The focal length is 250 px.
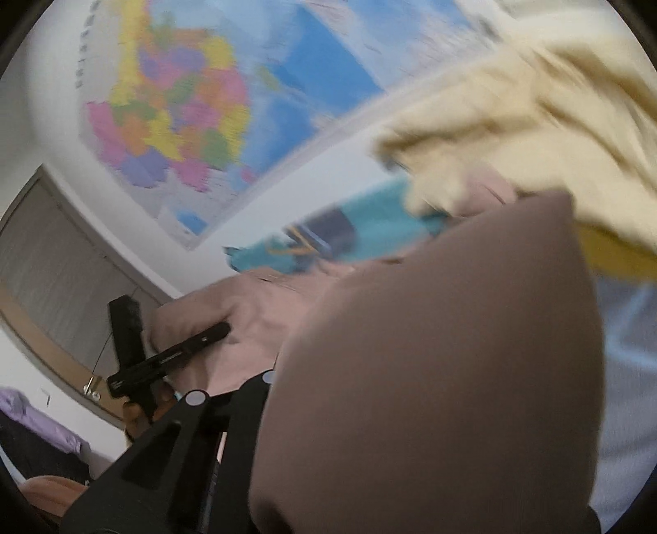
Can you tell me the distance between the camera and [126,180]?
57.7 cm

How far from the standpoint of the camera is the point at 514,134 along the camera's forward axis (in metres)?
0.135

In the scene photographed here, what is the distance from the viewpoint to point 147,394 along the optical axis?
0.207 meters

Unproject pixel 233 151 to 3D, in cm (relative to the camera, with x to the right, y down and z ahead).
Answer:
(-17.2, -20.9, 39.5)

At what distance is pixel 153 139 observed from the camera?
411mm

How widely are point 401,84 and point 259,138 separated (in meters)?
0.236

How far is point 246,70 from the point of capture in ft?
0.853

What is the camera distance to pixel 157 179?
20.75 inches

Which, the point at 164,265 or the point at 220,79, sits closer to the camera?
the point at 220,79

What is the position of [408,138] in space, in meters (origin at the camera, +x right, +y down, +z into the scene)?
(0.084, -0.137, 0.233)

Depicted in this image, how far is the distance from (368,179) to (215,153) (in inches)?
11.43

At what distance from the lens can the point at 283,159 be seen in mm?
382

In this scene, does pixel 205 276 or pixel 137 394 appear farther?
pixel 205 276

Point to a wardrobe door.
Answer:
(53, 279)

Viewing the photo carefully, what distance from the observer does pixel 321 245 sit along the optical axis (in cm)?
48.6

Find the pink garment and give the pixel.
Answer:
(431, 370)

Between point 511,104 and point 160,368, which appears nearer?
point 511,104

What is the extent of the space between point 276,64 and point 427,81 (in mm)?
193

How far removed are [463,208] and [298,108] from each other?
0.260 m
